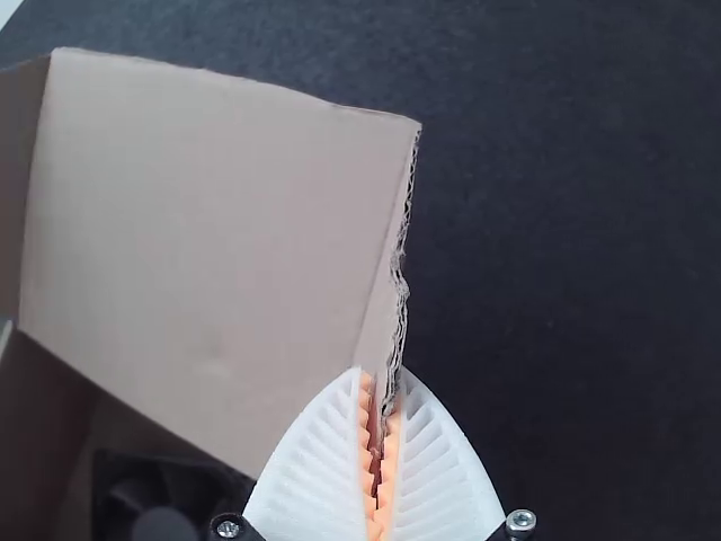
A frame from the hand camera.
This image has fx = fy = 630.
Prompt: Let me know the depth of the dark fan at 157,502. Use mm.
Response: 284 mm

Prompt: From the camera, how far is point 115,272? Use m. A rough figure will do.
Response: 0.20 m

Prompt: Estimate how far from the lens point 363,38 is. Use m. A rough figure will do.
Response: 0.38 m

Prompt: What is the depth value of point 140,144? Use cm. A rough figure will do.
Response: 19 cm

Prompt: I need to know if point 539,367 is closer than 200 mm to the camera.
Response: no

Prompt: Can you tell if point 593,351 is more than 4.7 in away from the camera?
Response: yes

